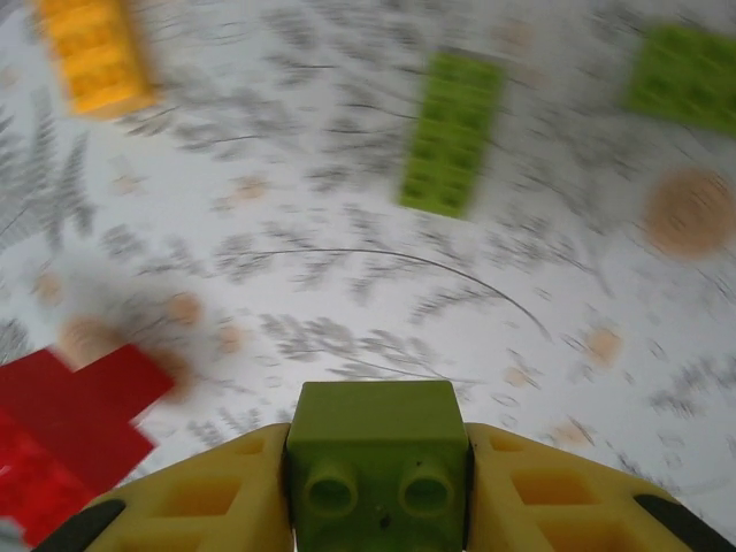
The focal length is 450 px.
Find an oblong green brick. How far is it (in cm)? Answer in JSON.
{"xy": [451, 132], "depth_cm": 18.8}
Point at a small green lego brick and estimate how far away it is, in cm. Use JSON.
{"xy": [374, 432], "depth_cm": 7.9}
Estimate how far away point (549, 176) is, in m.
0.20
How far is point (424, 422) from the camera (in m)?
0.08
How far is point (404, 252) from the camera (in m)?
0.21
